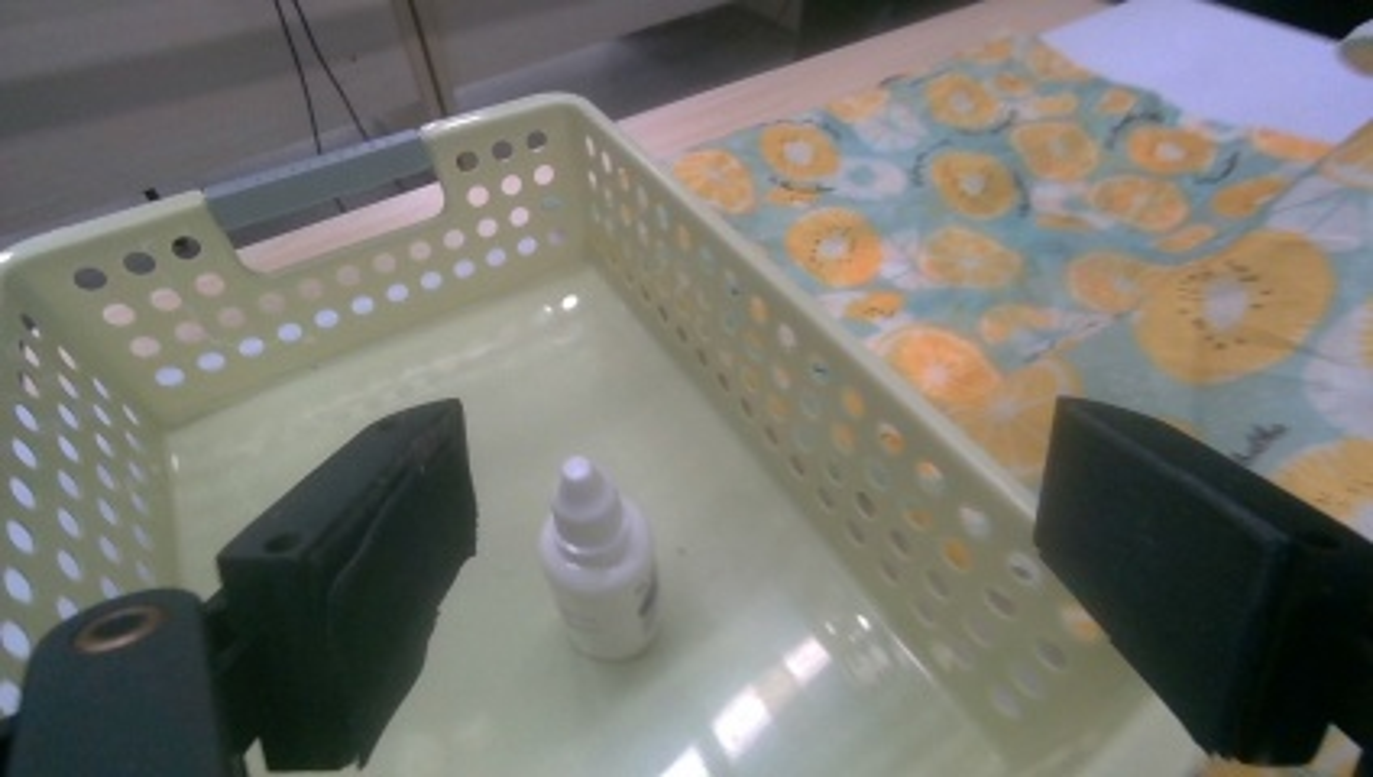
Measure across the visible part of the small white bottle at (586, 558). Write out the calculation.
True size ≈ 2.8 cm
Edges: (542, 558), (652, 558)
Apparent size = 652 - 542 = 110 px
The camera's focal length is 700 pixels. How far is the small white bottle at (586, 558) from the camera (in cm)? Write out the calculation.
Distance = focal length * true size / apparent size = 700 * 2.8 / 110 = 17.8 cm
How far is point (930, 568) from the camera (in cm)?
19.0
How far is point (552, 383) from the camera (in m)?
0.289
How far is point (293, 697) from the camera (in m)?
0.064
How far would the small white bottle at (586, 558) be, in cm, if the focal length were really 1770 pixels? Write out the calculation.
Distance = focal length * true size / apparent size = 1770 * 2.8 / 110 = 45.1 cm
